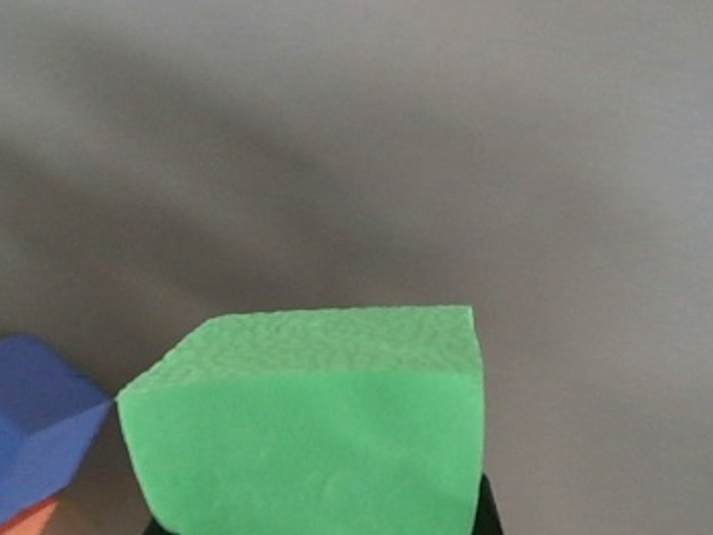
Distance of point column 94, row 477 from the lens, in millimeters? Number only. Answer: 407
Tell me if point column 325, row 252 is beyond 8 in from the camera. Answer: yes
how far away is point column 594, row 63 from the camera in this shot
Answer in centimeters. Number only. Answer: 30.7
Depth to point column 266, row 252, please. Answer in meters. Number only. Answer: 0.361
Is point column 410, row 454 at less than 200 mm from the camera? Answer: yes
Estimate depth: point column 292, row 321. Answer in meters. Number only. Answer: 0.160
